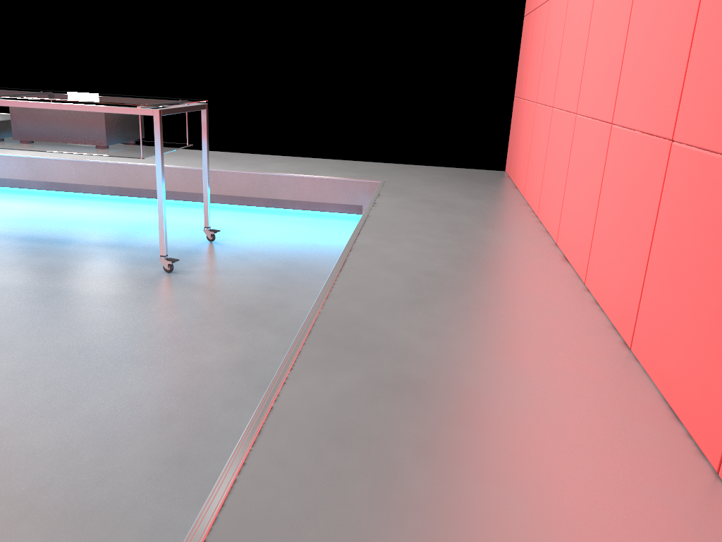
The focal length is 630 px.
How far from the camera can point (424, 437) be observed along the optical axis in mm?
1106

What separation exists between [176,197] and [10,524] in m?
3.07

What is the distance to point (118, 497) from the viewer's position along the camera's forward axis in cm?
129

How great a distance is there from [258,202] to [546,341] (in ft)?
9.10

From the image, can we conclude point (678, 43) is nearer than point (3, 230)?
Yes

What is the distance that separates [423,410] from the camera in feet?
3.92

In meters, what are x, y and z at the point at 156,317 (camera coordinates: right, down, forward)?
(-0.72, 0.16, 2.19)

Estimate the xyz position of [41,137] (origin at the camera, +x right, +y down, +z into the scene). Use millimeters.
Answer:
(-1387, -579, 2711)

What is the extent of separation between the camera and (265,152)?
4.51m

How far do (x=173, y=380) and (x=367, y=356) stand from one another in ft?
2.19

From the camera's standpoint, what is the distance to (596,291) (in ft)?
6.05

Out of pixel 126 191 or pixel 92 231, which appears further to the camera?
pixel 126 191

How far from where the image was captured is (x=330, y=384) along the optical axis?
4.18 ft

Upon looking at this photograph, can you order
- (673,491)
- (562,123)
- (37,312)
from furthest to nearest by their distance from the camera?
(562,123), (37,312), (673,491)

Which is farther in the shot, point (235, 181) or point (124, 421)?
point (235, 181)

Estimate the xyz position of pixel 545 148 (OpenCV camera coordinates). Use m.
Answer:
(0.85, -0.56, 2.89)

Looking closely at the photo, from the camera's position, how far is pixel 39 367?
1803mm

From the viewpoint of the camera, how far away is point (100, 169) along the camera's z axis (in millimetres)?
3855

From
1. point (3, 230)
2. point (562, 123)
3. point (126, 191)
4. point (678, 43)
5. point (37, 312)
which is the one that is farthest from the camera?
point (126, 191)

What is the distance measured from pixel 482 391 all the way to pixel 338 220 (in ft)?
8.42

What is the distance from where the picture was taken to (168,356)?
1.92 metres

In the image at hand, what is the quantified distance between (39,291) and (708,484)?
227cm

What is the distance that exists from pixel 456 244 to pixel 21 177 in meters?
2.98
